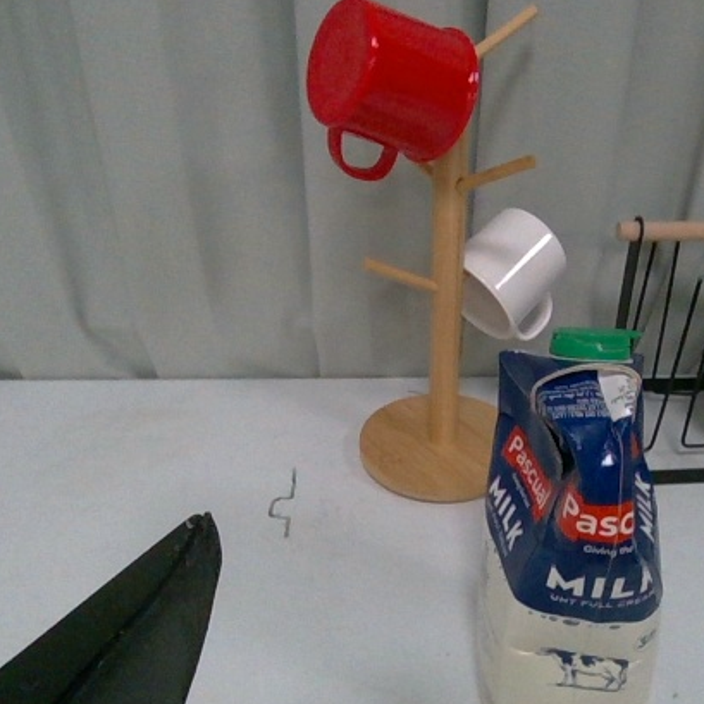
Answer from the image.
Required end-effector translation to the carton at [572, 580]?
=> Right by 4.4 cm; down by 11.8 cm; forward by 10.0 cm
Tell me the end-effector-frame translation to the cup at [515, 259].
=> Right by 5.2 cm; down by 9.2 cm; forward by 35.8 cm
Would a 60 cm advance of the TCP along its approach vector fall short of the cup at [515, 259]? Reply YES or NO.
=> NO
